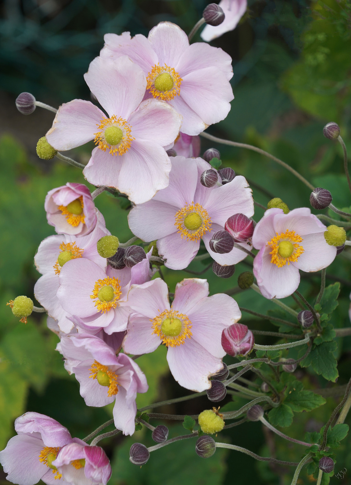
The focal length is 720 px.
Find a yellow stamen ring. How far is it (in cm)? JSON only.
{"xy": [114, 135], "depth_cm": 32.9}
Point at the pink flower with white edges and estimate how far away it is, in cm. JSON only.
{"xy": [120, 130], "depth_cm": 33.3}
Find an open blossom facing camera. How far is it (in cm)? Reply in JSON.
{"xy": [289, 249], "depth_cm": 32.4}
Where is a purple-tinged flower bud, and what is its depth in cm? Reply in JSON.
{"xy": [237, 340], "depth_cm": 29.7}
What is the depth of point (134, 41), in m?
0.339
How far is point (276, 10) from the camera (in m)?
0.444
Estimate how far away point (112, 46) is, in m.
0.338
